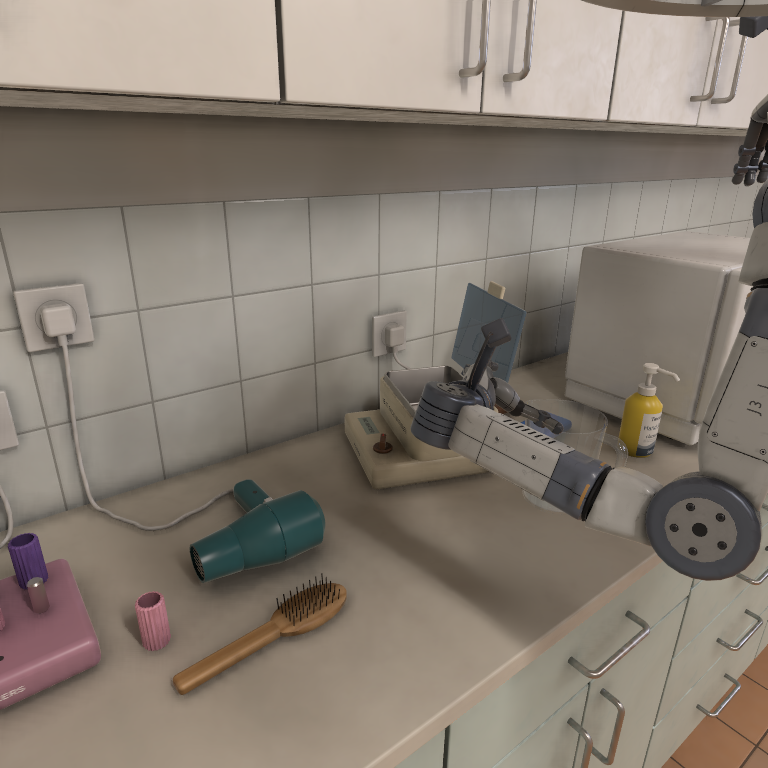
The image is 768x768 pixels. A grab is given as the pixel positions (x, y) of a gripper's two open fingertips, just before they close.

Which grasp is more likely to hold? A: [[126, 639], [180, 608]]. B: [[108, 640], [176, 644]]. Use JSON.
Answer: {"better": "A", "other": "slips"}

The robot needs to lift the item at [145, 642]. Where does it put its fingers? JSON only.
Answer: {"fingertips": [[128, 630], [177, 614]]}

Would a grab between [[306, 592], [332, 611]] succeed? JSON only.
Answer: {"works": false, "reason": "finger_hits_object"}

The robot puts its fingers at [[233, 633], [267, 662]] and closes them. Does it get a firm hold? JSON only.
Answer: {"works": true}

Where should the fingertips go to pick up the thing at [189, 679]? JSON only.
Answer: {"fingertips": [[257, 621], [281, 649]]}

